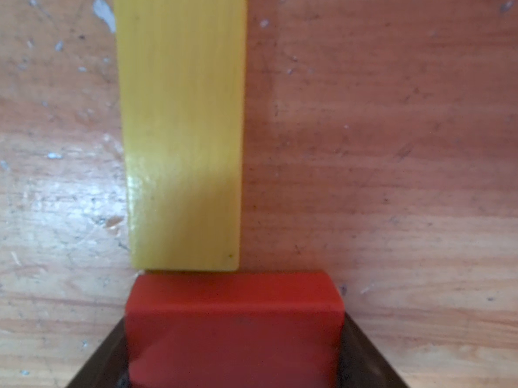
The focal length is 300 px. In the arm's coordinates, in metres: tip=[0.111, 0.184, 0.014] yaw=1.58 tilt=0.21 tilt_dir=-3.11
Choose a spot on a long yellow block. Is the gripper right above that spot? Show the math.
Long yellow block: pixel (182, 86)
Going straight down, the gripper lands at: (237, 329)
Offset right in the image: about -0.012 m
Offset up in the image: about 0.071 m
Image right, in the arm's axes = (cos(yaw), sin(yaw)) = (cos(1.58), sin(1.58)) = (-0.009, 1.000)
Image up, in the arm's axes = (-sin(yaw), cos(yaw)) = (-1.000, -0.009)
Move = offset right * image right + offset up * image up = -0.012 * (-0.009, 1.000) + 0.071 * (-1.000, -0.009) = (-0.071, -0.013) m
Target = tip + move = (0.111, 0.184) + (-0.071, -0.013) = (0.040, 0.171) m
Length of the move = sqrt((-0.071)^2 + (-0.013)^2) = 0.072 m
Lined up (within 0.02 m)? 0.072 >= 0.02, so no
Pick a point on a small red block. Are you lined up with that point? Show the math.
Small red block: pixel (233, 312)
Going straight down, the gripper lands at: (237, 329)
Offset right in the image: about -0.001 m
Offset up in the image: about 0.017 m
Image right, in the arm's axes = (cos(yaw), sin(yaw)) = (cos(1.58), sin(1.58)) = (-0.009, 1.000)
Image up, in the arm's axes = (-sin(yaw), cos(yaw)) = (-1.000, -0.009)
Move = offset right * image right + offset up * image up = -0.001 * (-0.009, 1.000) + 0.017 * (-1.000, -0.009) = (-0.017, -0.001) m
Target = tip + move = (0.111, 0.184) + (-0.017, -0.001) = (0.094, 0.183) m
Length of the move = sqrt((-0.017)^2 + (-0.001)^2) = 0.017 m
Lined up (within 0.02 m)? 0.017 < 0.02, so yes
